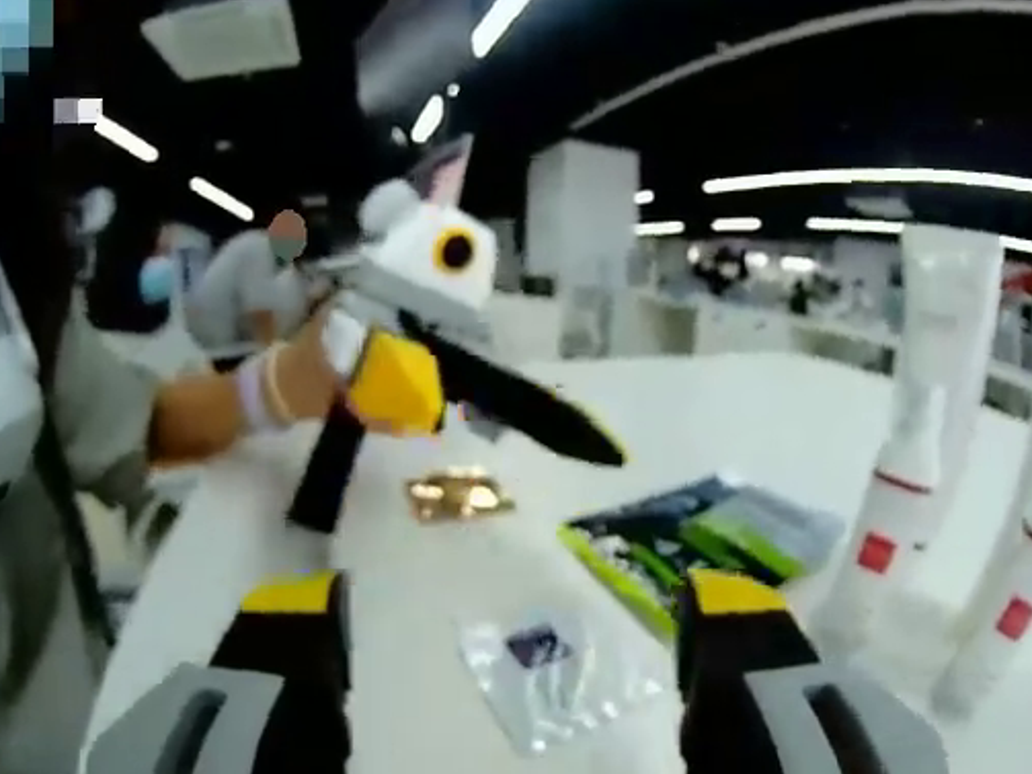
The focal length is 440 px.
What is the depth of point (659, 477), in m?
0.308
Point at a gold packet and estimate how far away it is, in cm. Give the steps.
Location: (462, 491)
Endpoints: (409, 499), (503, 488)
Apparent size = sqrt((503 - 409)^2 + (499 - 488)^2) = 95 px
Actual size: about 6.3 cm
Depth = focal length * actual size / apparent size = 440 * 6.3 / 95 = 29.2 cm
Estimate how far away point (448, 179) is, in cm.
81.5
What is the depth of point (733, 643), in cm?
7.0
